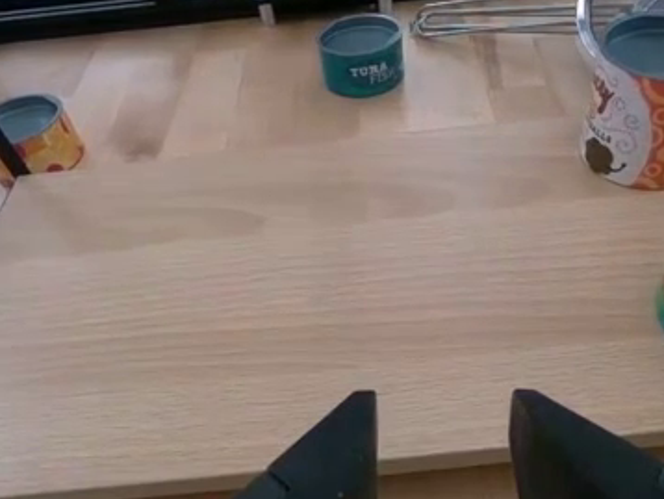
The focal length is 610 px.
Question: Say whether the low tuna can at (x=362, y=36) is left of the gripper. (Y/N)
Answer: Y

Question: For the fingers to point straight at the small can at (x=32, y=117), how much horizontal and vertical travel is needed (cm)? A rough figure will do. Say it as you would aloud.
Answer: Twenty-six centimetres left; four centimetres up

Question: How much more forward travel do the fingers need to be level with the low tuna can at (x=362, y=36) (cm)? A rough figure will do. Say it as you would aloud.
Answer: Forty-one centimetres

